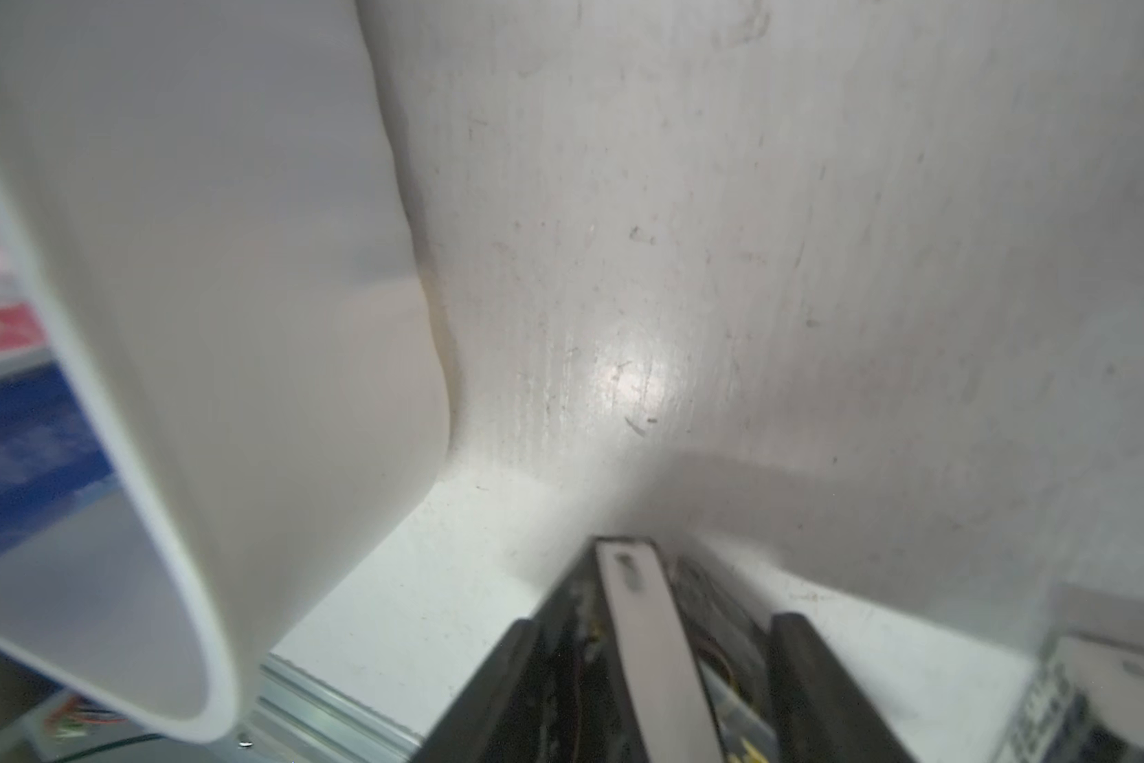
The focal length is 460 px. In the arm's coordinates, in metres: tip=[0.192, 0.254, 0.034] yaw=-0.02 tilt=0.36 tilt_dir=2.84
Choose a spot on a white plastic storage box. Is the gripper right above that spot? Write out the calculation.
White plastic storage box: pixel (236, 260)
Where the gripper would land: (638, 630)
Error right in the image: about -0.053 m
Error up in the image: about 0.071 m
Image right, in the arm's axes = (cos(yaw), sin(yaw)) = (cos(-0.02), sin(-0.02)) = (1.000, -0.020)
Image up, in the arm's axes = (-sin(yaw), cos(yaw)) = (0.020, 1.000)
Move = error right * image right + error up * image up = -0.053 * (1.000, -0.020) + 0.071 * (0.020, 1.000) = (-0.052, 0.072) m
Goal = tip + move = (0.192, 0.254) + (-0.052, 0.072) = (0.140, 0.326) m
Length of the move = sqrt((-0.052)^2 + 0.072^2) = 0.089 m
Lined up (within 0.02 m)? 0.089 >= 0.02, so no
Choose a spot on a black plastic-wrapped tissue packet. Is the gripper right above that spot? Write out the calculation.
Black plastic-wrapped tissue packet: pixel (639, 651)
Where the gripper would land: (638, 630)
Error right in the image: about 0.005 m
Error up in the image: about 0.015 m (measured parallel to the ground, though from here the point appears below the landing spot)
Image right, in the arm's axes = (cos(yaw), sin(yaw)) = (cos(-0.02), sin(-0.02)) = (1.000, -0.020)
Image up, in the arm's axes = (-sin(yaw), cos(yaw)) = (0.020, 1.000)
Move = error right * image right + error up * image up = 0.005 * (1.000, -0.020) + 0.015 * (0.020, 1.000) = (0.005, 0.015) m
Goal = tip + move = (0.192, 0.254) + (0.005, 0.015) = (0.197, 0.269) m
Length of the move = sqrt(0.005^2 + 0.015^2) = 0.016 m
Lined up (within 0.02 m)? 0.016 < 0.02, so yes
